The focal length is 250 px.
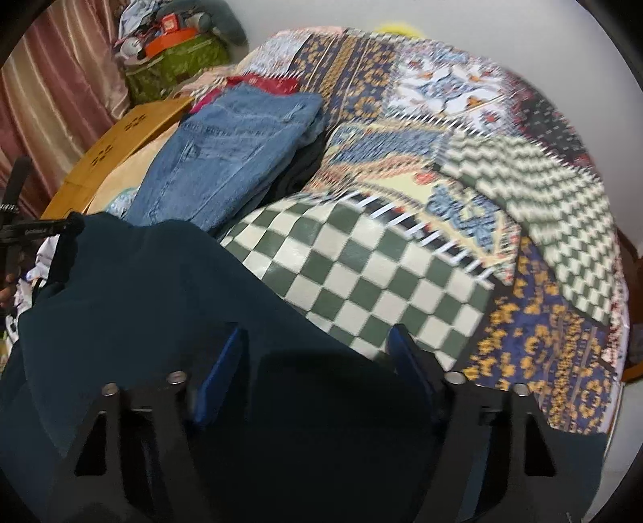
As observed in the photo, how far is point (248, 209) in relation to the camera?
170 millimetres

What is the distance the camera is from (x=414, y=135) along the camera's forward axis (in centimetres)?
19.9

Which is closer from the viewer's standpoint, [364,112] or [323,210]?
[323,210]

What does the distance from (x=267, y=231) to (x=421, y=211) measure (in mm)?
88

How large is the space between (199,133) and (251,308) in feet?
0.88

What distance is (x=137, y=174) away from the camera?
31.3 cm

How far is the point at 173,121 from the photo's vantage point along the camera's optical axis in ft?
1.50

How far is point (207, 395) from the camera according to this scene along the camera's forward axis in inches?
2.48

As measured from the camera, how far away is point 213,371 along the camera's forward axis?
0.234 ft

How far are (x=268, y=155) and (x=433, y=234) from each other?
0.15 metres

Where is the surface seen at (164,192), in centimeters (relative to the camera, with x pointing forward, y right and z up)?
(23.4, -16.9, 8.3)

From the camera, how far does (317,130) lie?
0.844 ft

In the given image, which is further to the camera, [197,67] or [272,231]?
[197,67]

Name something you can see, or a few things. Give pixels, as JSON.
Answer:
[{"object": "green bag", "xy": [176, 68]}, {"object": "patchwork bedspread", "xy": [461, 133]}]

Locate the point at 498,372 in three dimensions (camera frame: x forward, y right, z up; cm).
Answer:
(11.5, 11.6, -6.7)

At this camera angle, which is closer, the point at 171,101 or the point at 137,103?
the point at 171,101

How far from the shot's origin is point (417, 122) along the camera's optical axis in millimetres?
270

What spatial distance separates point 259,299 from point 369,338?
62mm
